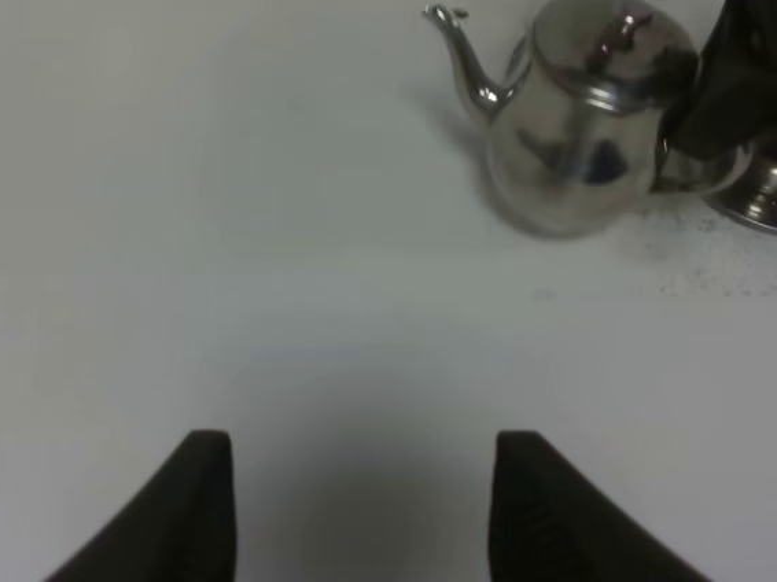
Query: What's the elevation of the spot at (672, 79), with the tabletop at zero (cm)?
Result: Roughly 11.0 cm.
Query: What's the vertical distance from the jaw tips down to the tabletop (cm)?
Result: Roughly 24.9 cm.
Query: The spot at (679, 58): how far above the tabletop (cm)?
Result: Roughly 11.2 cm.
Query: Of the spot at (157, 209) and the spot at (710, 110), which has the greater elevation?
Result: The spot at (710, 110).
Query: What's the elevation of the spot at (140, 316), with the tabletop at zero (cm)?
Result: Roughly 0.0 cm.
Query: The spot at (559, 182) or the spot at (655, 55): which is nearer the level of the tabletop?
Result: The spot at (559, 182).
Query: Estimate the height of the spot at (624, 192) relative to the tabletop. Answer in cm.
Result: Roughly 5.2 cm.
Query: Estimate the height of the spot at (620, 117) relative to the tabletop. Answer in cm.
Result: Roughly 9.8 cm.
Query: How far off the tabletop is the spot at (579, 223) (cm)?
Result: Roughly 2.5 cm.
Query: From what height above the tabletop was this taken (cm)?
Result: Roughly 36.9 cm.
